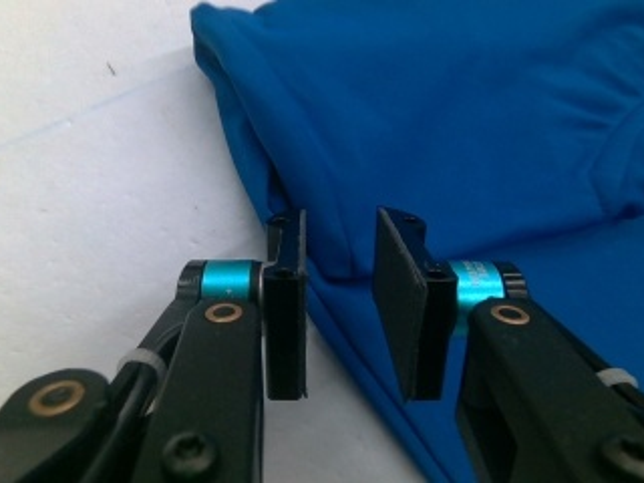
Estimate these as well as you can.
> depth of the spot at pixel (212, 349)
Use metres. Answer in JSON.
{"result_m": 0.063}
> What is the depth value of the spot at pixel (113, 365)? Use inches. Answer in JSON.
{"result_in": 4.2}
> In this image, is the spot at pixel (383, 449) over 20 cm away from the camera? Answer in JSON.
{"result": false}
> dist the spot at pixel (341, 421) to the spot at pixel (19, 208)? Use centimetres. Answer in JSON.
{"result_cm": 10.6}
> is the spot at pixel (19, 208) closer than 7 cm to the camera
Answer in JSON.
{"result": false}
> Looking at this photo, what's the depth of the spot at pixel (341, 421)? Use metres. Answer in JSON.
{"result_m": 0.111}
